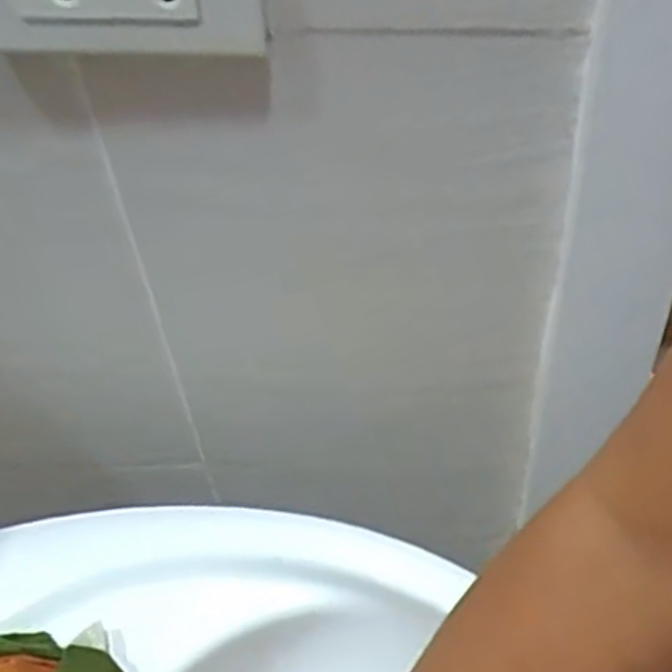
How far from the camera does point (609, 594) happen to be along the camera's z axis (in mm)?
287

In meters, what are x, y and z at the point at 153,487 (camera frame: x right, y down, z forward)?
(-0.126, 0.105, 0.628)

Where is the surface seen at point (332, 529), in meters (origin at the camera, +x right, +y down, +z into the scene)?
(-0.002, 0.111, 0.507)

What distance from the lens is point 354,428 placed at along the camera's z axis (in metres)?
0.57

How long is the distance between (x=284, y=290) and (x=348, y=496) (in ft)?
0.62

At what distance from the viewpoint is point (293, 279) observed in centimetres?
47.5

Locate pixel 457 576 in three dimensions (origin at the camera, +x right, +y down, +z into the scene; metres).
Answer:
(0.067, 0.135, 0.485)

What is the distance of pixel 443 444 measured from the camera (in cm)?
58.1

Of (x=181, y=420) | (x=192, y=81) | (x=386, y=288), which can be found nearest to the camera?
(x=192, y=81)

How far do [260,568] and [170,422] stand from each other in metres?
0.13

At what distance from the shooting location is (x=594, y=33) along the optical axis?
15.01 inches

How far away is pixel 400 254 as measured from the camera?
46.0 centimetres

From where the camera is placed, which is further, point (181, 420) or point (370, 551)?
point (181, 420)

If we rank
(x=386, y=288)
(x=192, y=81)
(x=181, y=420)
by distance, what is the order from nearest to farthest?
1. (x=192, y=81)
2. (x=386, y=288)
3. (x=181, y=420)

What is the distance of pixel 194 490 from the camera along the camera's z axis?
63.0cm

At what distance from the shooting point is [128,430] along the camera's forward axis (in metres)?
0.59

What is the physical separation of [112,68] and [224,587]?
0.26 m

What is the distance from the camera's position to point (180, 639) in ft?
1.56

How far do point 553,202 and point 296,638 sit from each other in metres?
0.27

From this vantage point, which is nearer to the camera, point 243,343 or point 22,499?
point 243,343

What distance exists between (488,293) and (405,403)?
10.2 cm

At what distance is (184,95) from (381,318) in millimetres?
157

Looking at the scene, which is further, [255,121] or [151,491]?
[151,491]
